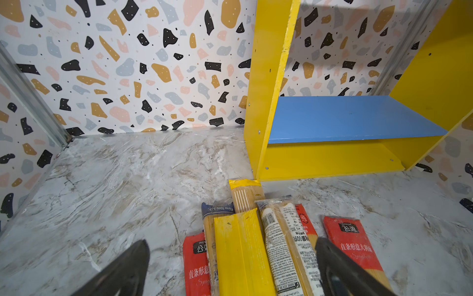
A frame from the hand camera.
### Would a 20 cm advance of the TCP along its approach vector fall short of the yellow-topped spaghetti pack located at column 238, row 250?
no

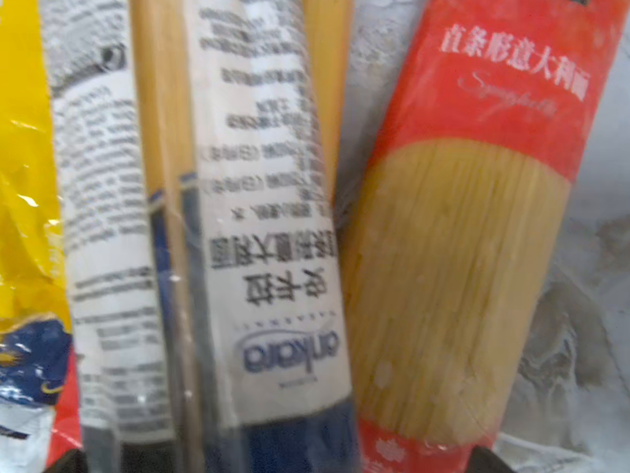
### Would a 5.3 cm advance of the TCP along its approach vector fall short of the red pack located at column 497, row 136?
yes

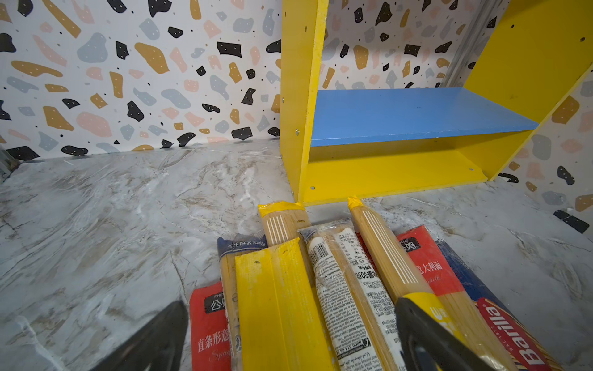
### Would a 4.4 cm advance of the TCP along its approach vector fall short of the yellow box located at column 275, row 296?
yes

